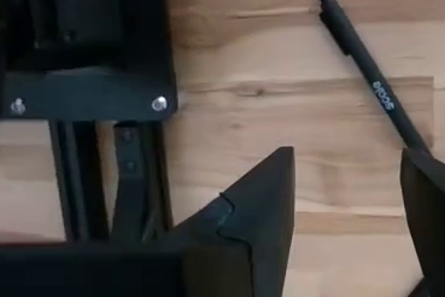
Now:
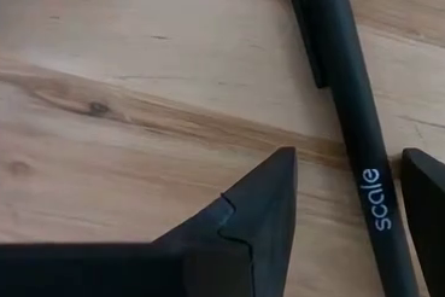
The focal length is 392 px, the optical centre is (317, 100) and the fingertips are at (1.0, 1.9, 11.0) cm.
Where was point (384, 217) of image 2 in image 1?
[388, 102]
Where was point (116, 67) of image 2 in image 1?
[263, 72]
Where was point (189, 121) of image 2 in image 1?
[299, 86]
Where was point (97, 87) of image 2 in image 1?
[257, 83]
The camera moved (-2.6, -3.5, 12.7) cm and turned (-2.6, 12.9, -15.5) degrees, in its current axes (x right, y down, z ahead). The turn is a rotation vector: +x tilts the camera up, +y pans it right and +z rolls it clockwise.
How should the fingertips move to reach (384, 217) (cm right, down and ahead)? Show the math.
Match in image 1: (388, 102)
Lens distortion: small
Without the rotation = (388, 102) rotated by (2.6, -12.9, 15.5) degrees = (299, 91)
Shift in y = 91 - 217 = -126 px
Pixels from centre = 91 - 100 = -9 px
Depth = (focal length * move down - pixels from centre * move ahead) / shift = (392 * (-3.5) - (-9) * 12.7) / (-126) = (-1372 - (-114.3)) / (-126) = -1257.7 / (-126) = 10.0 cm
Right of the camera = (x - centre x) * depth / focal length = (384 - 317) * 10.0 / 392 = 1.7 cm
Down from the camera = (y - centre y) * depth / focal length = (217 - 100) * 10.0 / 392 = 3.0 cm
Offset = (right, down, depth) - fingertips = (1.7, 3.0, 10.0) - (1.0, 1.9, 11.0) = (0.7, 1.1, -1.0) cm
If I closed now, would that point be between the fingertips? yes
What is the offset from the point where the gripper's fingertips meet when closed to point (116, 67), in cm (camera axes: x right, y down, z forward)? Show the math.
Match in image 1: (263, 72)
Lens distortion: small
Without the rotation = (263, 72) rotated by (2.6, -12.9, 15.5) degrees = (182, 25)
Shift in x = 182 - 116 = 66 px
Pixels from centre = 182 - 317 = -135 px
Depth = (focal length * move right - pixels from centre * move ahead) / shift = (392 * (-2.6) - (-135) * 12.7) / 66 = (-1019.2 - (-1714.5)) / 66 = 695.3 / 66 = 10.5 cm
Right of the camera = (x - centre x) * depth / focal length = (116 - 317) * 10.5 / 392 = -5.4 cm
Down from the camera = (y - centre y) * depth / focal length = (67 - 100) * 10.5 / 392 = -0.9 cm
Offset = (right, down, depth) - fingertips = (-5.4, -0.9, 10.5) - (1.0, 1.9, 11.0) = (-6.4, -2.8, -0.5) cm
If I closed now, would that point be between the fingertips? no
